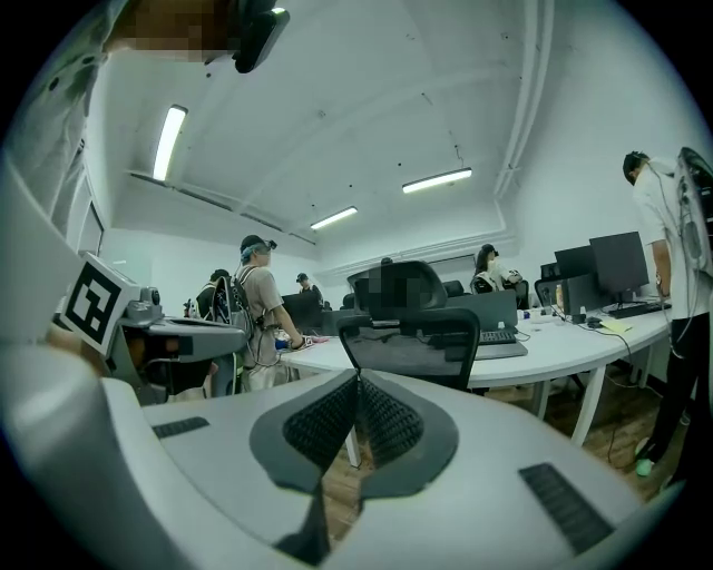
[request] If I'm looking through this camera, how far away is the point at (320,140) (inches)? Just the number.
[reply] 78.2
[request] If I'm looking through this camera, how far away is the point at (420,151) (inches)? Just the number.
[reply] 94.2
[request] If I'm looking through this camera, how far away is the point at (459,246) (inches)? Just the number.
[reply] 134.1
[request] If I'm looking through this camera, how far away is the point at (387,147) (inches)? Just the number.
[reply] 91.1
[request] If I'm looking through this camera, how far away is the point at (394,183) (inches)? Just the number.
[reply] 126.5
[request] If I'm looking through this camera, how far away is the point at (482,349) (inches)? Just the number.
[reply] 25.2
